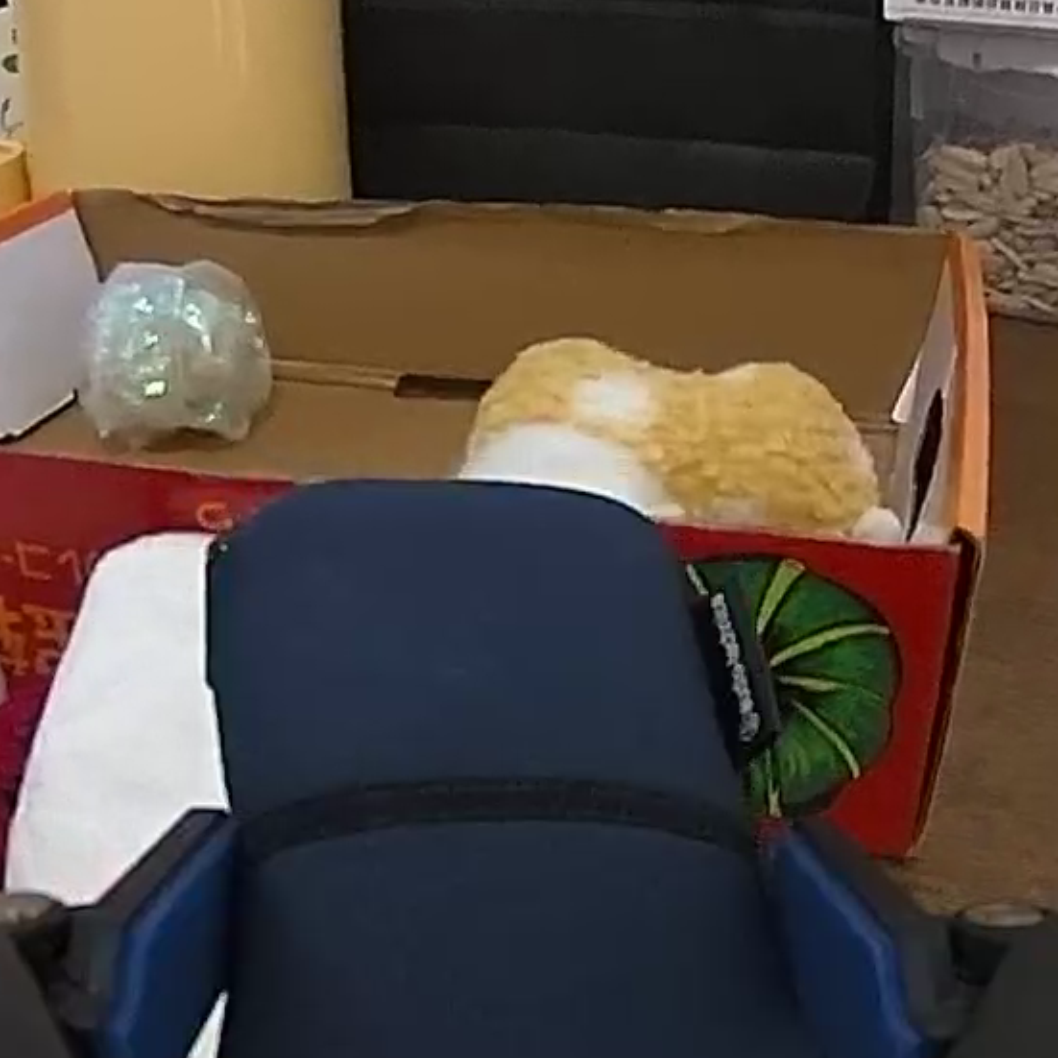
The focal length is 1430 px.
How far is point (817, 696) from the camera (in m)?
0.257
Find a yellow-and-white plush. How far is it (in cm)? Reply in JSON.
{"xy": [684, 429], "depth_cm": 34.2}
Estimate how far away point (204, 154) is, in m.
0.550
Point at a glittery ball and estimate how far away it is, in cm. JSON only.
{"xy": [179, 352], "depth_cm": 44.1}
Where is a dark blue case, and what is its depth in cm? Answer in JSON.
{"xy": [492, 813], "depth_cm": 13.1}
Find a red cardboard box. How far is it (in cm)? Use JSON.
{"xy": [934, 659], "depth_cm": 24.8}
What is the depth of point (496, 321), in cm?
49.2
